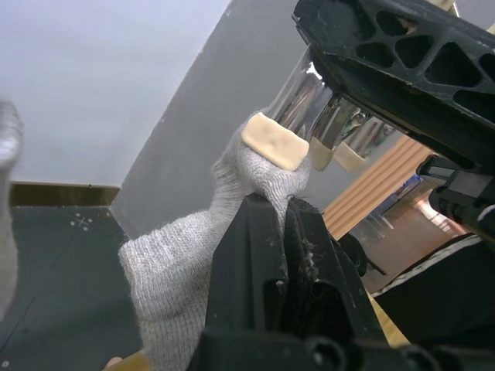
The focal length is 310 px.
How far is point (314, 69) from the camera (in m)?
0.10
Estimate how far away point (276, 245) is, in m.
0.07
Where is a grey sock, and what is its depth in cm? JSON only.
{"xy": [167, 263], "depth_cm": 9.9}
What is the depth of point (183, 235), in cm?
10.6
